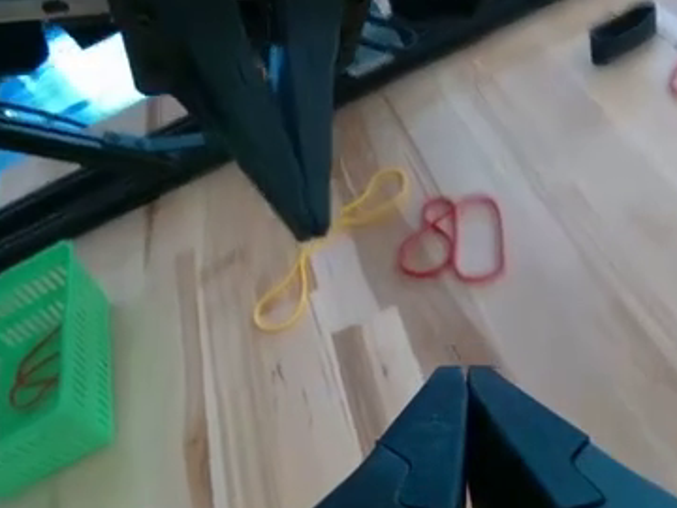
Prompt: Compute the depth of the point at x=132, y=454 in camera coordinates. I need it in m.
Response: Roughly 0.380 m.

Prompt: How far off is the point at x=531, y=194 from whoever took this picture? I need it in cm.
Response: The point at x=531, y=194 sits about 37.8 cm away.

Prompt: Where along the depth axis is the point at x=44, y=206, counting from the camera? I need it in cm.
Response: Close to 58.9 cm.

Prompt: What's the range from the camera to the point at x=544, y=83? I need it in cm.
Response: Roughly 44.0 cm.

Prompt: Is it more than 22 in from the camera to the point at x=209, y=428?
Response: no

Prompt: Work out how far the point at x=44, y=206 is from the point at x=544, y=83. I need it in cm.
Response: Straight line: 45.0 cm.

